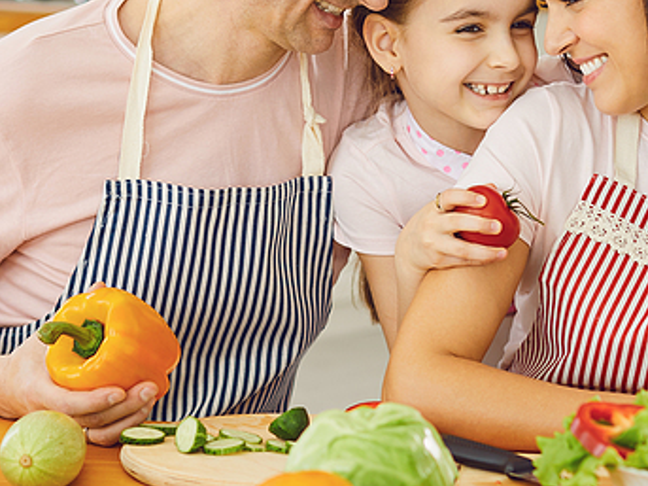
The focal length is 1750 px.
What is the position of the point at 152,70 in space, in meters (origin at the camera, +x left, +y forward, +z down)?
(0.21, 2.10, -0.21)

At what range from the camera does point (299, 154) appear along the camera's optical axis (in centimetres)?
222

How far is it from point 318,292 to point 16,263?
375mm

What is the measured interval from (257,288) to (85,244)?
8.5 inches

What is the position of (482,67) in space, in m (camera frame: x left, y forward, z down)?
(-0.19, 2.12, -0.21)

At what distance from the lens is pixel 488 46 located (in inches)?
83.3

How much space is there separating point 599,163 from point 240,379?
1.62 ft

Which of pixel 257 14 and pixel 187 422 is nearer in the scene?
pixel 187 422

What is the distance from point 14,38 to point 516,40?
61cm

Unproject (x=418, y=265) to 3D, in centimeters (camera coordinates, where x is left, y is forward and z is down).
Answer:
(-10, 192, 2)

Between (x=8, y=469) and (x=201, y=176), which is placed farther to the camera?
(x=201, y=176)

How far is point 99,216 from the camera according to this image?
6.58 feet

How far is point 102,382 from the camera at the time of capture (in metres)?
1.68

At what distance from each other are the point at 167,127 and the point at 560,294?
0.52m

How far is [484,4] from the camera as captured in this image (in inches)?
82.6

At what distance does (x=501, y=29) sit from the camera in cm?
212

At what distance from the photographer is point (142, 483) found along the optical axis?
161 cm

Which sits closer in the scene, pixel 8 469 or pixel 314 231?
pixel 8 469

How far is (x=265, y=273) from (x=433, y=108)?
1.05 ft

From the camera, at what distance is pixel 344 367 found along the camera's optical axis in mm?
5376

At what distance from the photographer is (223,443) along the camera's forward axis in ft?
5.35
